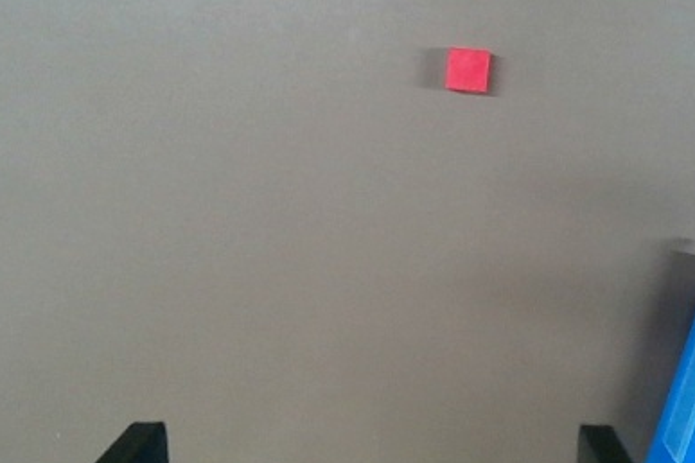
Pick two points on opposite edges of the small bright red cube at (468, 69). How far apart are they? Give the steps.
Actual size ≈ 3.7 cm
Edges: (466, 92), (470, 49)
Size in the image = √((470 − 466)² + (92 − 49)²) = 43 px
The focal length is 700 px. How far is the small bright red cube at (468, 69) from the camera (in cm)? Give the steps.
Distance = focal length × actual size / size in the image = 700 × 3.7 / 43 = 60.2 cm
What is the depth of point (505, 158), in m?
0.638
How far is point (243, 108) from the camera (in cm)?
63.5
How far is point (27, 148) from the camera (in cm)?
65.0
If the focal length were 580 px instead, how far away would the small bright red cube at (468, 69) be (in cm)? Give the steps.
Distance = focal length × actual size / size in the image = 580 × 3.7 / 43 = 49.9 cm
